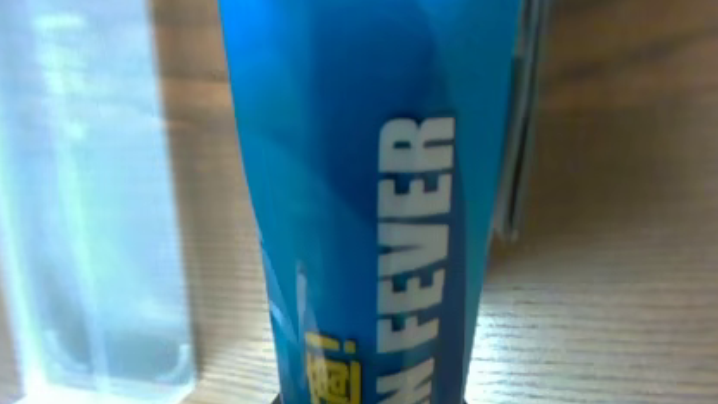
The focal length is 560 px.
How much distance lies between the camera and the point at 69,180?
0.313 meters

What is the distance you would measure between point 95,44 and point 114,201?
0.269 ft

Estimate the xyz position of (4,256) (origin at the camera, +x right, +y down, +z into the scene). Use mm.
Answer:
(-218, 33, 345)

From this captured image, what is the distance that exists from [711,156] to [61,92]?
1.012 feet

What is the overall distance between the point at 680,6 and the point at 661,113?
3.8 cm

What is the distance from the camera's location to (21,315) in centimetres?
35.1

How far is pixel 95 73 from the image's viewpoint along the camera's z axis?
0.291m

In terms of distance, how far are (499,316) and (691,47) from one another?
128 mm

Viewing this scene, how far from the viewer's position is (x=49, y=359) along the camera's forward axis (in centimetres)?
34.9

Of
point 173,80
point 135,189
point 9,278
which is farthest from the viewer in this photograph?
point 9,278

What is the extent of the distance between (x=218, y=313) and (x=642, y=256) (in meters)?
0.205

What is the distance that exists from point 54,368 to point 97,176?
0.134m

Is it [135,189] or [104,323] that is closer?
[135,189]

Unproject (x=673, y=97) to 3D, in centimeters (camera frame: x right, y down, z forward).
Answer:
(11.5, -3.8, 20.2)

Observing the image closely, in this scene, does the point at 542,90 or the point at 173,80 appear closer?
the point at 542,90

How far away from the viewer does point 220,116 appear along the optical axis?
27.1 centimetres

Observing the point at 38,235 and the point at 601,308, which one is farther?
the point at 38,235

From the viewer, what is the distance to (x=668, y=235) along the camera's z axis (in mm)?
212

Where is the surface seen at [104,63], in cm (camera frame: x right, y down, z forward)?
(-13.0, -7.1, 28.7)

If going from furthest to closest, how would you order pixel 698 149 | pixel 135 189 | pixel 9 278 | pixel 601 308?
pixel 9 278 > pixel 135 189 > pixel 601 308 > pixel 698 149

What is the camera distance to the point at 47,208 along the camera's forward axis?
0.323 m

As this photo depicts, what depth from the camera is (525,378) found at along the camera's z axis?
24.4 cm

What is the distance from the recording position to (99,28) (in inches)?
11.18
